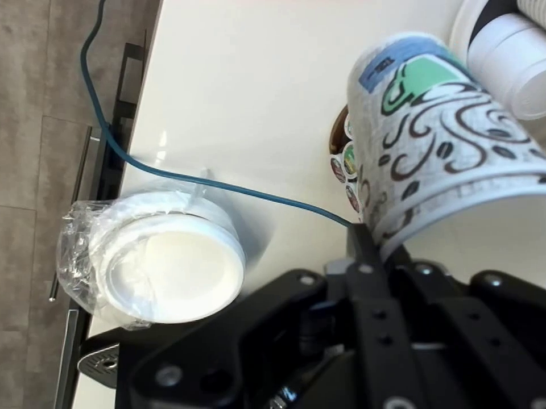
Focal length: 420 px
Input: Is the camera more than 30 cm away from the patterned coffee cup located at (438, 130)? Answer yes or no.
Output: no
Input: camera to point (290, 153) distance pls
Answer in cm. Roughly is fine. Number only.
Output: 63
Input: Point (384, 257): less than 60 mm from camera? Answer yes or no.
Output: no
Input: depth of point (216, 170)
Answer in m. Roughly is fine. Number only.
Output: 0.63
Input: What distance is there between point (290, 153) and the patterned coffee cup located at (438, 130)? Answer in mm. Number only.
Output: 483
